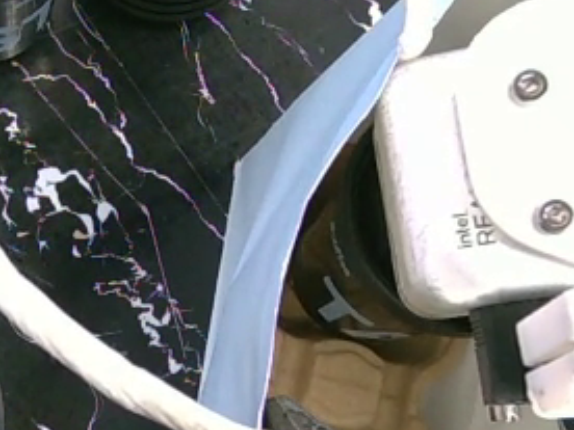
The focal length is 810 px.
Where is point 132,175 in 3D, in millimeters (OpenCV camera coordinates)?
(-76, -19, 394)

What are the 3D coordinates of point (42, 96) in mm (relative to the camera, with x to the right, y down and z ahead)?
(-118, -58, 389)

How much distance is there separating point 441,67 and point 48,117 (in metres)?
0.265

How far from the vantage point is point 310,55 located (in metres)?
0.437

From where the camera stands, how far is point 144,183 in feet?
1.297

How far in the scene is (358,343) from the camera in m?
0.359

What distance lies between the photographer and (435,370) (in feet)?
1.197

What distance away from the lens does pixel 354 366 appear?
0.357 meters

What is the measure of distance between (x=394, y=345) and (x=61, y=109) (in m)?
0.192

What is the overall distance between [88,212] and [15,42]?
0.085 metres

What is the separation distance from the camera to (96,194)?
387 millimetres

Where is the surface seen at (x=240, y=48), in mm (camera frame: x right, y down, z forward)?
(-25, -84, 426)

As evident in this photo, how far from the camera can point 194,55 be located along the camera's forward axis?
417mm

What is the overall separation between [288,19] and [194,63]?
5.6 cm

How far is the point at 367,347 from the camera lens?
1.178 feet

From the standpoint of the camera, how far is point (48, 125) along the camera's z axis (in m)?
0.387

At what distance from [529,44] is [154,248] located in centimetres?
26.0
